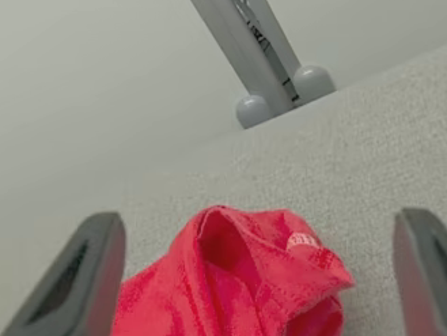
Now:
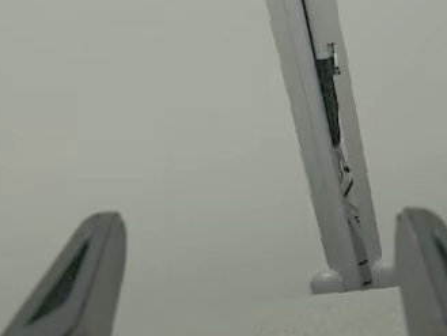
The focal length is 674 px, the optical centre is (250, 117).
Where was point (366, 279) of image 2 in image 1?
[292, 95]
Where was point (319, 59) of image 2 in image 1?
out of view
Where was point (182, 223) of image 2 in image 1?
[91, 92]
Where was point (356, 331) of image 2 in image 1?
[253, 177]
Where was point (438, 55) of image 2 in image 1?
out of view
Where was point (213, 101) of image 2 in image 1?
out of view
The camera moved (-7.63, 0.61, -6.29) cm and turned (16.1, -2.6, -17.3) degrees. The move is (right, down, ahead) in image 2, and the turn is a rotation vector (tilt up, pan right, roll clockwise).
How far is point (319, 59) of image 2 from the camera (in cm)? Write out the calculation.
Same point in image 1: out of view, so can't triangulate
Estimated depth ≈ 72.2 cm
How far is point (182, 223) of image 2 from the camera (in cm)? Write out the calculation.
Same point in image 1: (91, 92)
Lens distortion: small
With the camera's turn undone = (91, 92) rotated by (-16.1, 2.6, 17.3) degrees = (106, 238)
Shift in x = 106 − 182 = -76 px
Pixels from centre = 106 − 250 = -144 px
Depth = (focal length × move right − pixels from centre × move ahead) / shift = (674 × (-7.63) − (-144) × (-6.29)) / (-76) = (-5142.62 − 905.76) / (-76) = -6048.38 / (-76) = 79.6 cm
